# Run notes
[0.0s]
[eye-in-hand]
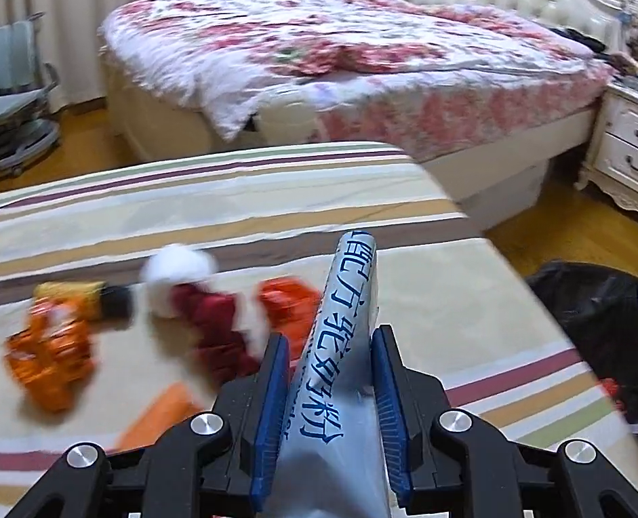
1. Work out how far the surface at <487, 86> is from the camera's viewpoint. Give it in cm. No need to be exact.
90 cm
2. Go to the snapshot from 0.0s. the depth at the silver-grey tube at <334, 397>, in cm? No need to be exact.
10 cm
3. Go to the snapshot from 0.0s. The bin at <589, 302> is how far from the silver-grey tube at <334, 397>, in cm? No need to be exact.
42 cm
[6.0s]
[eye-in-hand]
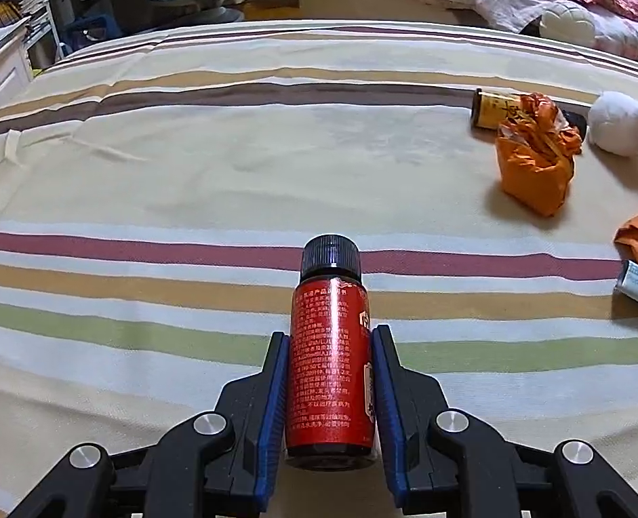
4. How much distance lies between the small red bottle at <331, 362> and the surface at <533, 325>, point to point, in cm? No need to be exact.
8 cm
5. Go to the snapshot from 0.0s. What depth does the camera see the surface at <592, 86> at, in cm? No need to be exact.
129 cm
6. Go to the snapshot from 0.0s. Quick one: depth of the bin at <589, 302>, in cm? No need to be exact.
39 cm
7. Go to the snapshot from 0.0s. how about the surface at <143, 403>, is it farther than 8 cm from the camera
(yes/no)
yes
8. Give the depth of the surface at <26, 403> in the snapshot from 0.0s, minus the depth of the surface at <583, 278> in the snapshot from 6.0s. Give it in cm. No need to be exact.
4 cm
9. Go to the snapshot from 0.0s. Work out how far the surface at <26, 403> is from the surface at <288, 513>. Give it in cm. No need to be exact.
19 cm
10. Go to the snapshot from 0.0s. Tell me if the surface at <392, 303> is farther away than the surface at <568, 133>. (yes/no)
no
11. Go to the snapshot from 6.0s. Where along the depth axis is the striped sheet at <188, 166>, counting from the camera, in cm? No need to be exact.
21 cm
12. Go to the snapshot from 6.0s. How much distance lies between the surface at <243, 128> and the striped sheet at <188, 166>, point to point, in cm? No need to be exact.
4 cm
